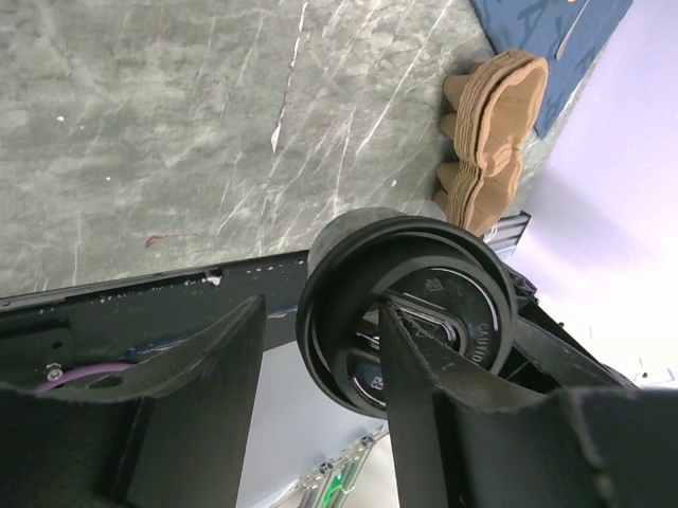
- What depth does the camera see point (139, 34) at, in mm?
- 234 mm
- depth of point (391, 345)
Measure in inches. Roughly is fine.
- 5 in
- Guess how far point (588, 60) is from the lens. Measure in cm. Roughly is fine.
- 63 cm
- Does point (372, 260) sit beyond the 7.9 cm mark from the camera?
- Yep
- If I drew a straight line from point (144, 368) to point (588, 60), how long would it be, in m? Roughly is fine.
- 0.76 m
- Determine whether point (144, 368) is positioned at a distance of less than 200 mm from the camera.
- Yep
